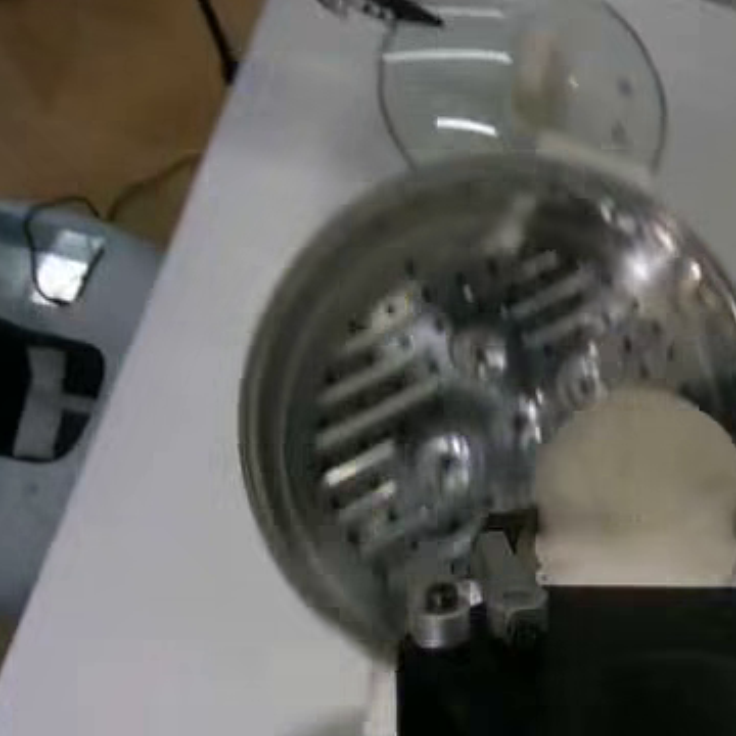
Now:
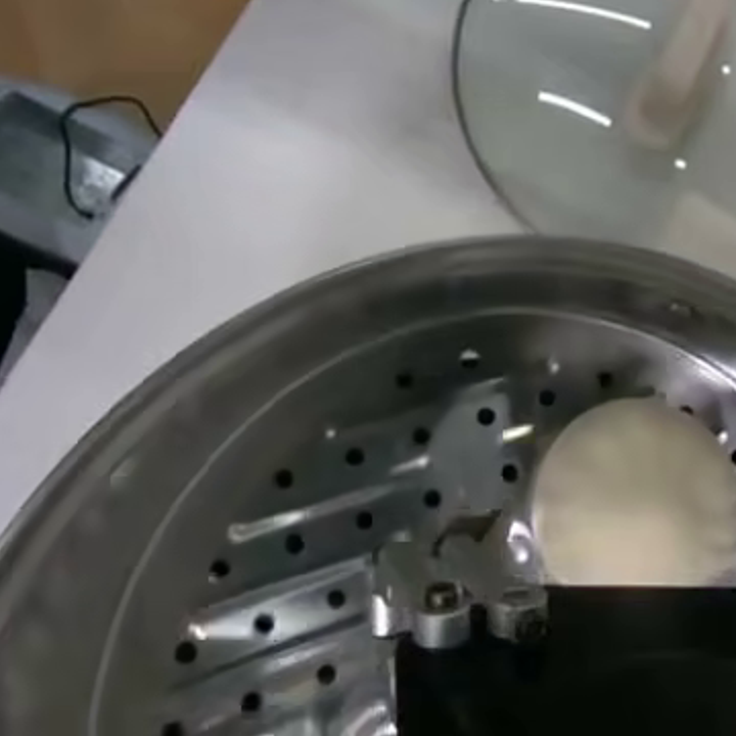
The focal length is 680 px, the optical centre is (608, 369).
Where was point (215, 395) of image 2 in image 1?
[328, 263]
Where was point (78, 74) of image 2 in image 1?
[13, 184]
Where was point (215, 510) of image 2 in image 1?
[324, 347]
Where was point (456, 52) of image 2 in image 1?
[379, 96]
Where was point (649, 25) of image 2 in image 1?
[509, 59]
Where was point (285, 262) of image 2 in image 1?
[294, 252]
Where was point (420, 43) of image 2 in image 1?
[353, 94]
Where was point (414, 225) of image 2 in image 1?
hidden
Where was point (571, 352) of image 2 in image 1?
[501, 235]
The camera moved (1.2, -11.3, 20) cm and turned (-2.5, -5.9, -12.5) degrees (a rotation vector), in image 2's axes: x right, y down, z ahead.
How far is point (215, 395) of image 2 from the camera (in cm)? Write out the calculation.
In image 1: (328, 263)
Lens distortion: small
Corrected for the turn = (328, 263) rotated by (2.5, 5.9, 12.5) degrees = (436, 187)
Disparity in x = 436 - 215 = 221 px
Pixels from centre = 436 - 608 = -172 px
Depth = (focal length * move right - pixels from centre * move ahead) / disparity = (680 * 1.2 - (-172) * 20) / 221 = (816 - (-3440)) / 221 = 4256 / 221 = 19.3 cm
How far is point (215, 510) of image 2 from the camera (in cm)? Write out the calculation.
In image 1: (324, 347)
Lens distortion: small
Corrected for the turn = (324, 347) rotated by (2.5, 5.9, 12.5) degrees = (416, 267)
Disparity in y = 267 - 510 = -243 px
Pixels from centre = 267 - 369 = -102 px
Depth = (focal length * move down - pixels from centre * move ahead) / disparity = (680 * (-11.3) - (-102) * 20) / (-243) = (-7684 - (-2040)) / (-243) = -5644 / (-243) = 23.2 cm
